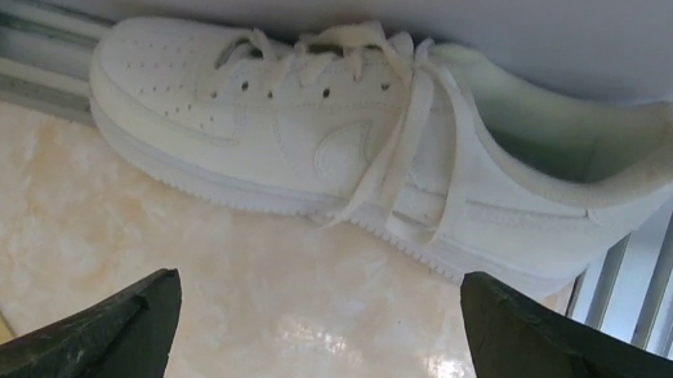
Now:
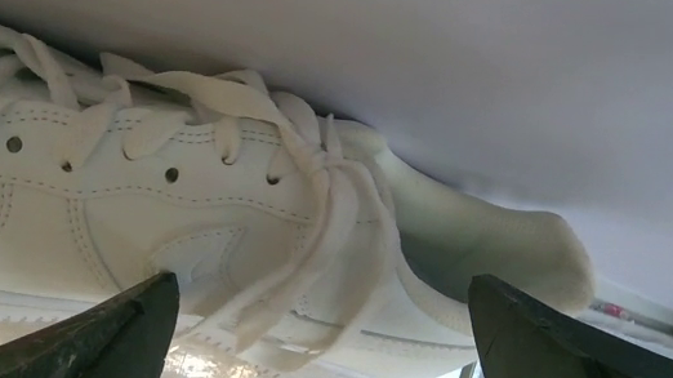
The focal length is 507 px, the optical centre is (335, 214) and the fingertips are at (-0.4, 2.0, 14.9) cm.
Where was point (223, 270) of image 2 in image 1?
[362, 154]
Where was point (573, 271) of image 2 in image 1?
[672, 144]
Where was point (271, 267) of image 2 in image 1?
[383, 144]
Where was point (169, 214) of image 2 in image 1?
[326, 119]
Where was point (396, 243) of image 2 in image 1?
[476, 121]
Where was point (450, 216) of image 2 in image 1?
[568, 118]
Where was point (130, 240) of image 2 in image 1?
[306, 138]
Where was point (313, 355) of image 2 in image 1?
[435, 229]
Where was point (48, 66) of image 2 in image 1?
[263, 43]
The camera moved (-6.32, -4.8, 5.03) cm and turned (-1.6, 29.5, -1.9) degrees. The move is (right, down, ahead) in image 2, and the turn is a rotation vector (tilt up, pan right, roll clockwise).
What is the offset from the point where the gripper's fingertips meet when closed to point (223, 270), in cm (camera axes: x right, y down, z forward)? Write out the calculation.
In image 1: (362, 154)
Lens distortion: small
With the camera's turn undone = (362, 154) rotated by (1.6, -29.5, 1.9) degrees = (85, 128)
Disparity in y = 128 − 270 = -142 px
Pixels from centre = 128 − 214 = -86 px
Depth = (focal length × move down − pixels from centre × move ahead) / disparity = (507 × (-4.8) − (-86) × 5.03) / (-142) = (-2433.6 − (-432.58)) / (-142) = -2001.02 / (-142) = 14.1 cm
Right of the camera = (x − centre x) × depth / focal length = (223 − 335) × 14.1 / 507 = -3.1 cm
Down from the camera = (y − centre y) × depth / focal length = (270 − 214) × 14.1 / 507 = 1.6 cm
Offset = (right, down, depth) − fingertips = (-3.1, 1.6, 14.1) − (-0.4, 2.0, 14.9) = (-2.7, -0.4, -0.8) cm
Would closing now pinch that exact spot? maybe
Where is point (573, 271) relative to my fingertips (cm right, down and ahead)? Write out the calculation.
In image 1: (672, 144)
Lens distortion: small
With the camera's turn undone = (672, 144) rotated by (1.6, -29.5, 1.9) degrees = (374, 148)
Disparity in x = 374 − 573 = -199 px
Pixels from centre = 374 − 335 = 39 px
Depth = (focal length × move right − pixels from centre × move ahead) / disparity = (507 × (-6.32) − 39 × 5.03) / (-199) = (-3204.24 − 196.17) / (-199) = -3400.41 / (-199) = 17.1 cm
Right of the camera = (x − centre x) × depth / focal length = (573 − 335) × 17.1 / 507 = 8.0 cm
Down from the camera = (y − centre y) × depth / focal length = (271 − 214) × 17.1 / 507 = 1.9 cm
Offset = (right, down, depth) − fingertips = (8.0, 1.9, 17.1) − (-0.4, 2.0, 14.9) = (8.4, -0.1, 2.2) cm
Would closing now pinch that exact spot? no
